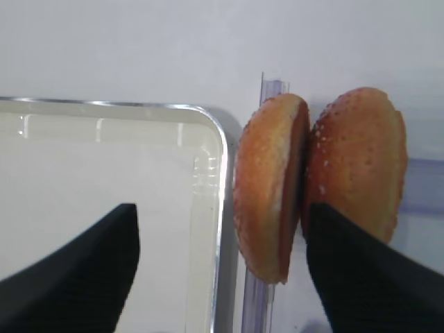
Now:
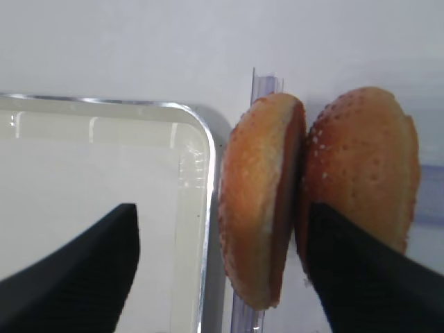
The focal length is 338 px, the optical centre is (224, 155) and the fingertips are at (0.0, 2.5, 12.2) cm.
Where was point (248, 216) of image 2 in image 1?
[260, 197]
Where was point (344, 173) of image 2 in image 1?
[342, 160]
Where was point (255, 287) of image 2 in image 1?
[266, 260]
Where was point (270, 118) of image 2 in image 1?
[279, 114]
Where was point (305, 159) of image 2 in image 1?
[309, 151]
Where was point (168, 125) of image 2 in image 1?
[176, 124]
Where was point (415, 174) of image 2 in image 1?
[403, 159]
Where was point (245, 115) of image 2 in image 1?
[257, 112]
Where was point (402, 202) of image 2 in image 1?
[393, 184]
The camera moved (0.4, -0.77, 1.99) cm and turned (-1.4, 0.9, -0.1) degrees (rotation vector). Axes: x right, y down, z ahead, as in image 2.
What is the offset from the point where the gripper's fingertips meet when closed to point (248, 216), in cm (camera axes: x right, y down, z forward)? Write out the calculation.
Same point in image 1: (260, 197)
Lens distortion: small
Corrected for the turn = (260, 197) rotated by (1.4, -0.9, 0.1) degrees = (254, 189)
Shift in y = 189 - 216 = -27 px
Pixels from centre = 189 - 155 = 34 px
Depth = (focal length * move down - pixels from centre * move ahead) / shift = (338 * (-0.77) - 34 * 1.99) / (-27) = (-260.26 - 67.66) / (-27) = -327.92 / (-27) = 12.1 cm
Right of the camera = (x - centre x) * depth / focal length = (248 - 224) * 12.1 / 338 = 0.9 cm
Down from the camera = (y - centre y) * depth / focal length = (216 - 155) * 12.1 / 338 = 2.2 cm
From the fingertips = (right, down, depth) - fingertips = (0.9, 2.2, 12.1) - (0.0, 2.5, 12.2) = (0.9, -0.3, -0.1) cm
Would the fingertips close on that exact spot? yes
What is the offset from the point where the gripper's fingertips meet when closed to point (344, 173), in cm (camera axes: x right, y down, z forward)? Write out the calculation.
Same point in image 1: (342, 160)
Lens distortion: small
Corrected for the turn = (342, 160) rotated by (1.4, -0.9, 0.1) degrees = (336, 152)
Shift in y = 152 - 173 = -21 px
Pixels from centre = 152 - 155 = -3 px
Depth = (focal length * move down - pixels from centre * move ahead) / shift = (338 * (-0.77) - (-3) * 1.99) / (-21) = (-260.26 - (-5.97)) / (-21) = -254.29 / (-21) = 12.1 cm
Right of the camera = (x - centre x) * depth / focal length = (344 - 224) * 12.1 / 338 = 4.3 cm
Down from the camera = (y - centre y) * depth / focal length = (173 - 155) * 12.1 / 338 = 0.6 cm
From the fingertips = (right, down, depth) - fingertips = (4.3, 0.6, 12.1) - (0.0, 2.5, 12.2) = (4.3, -1.9, -0.1) cm
Would the fingertips close on that exact spot? no
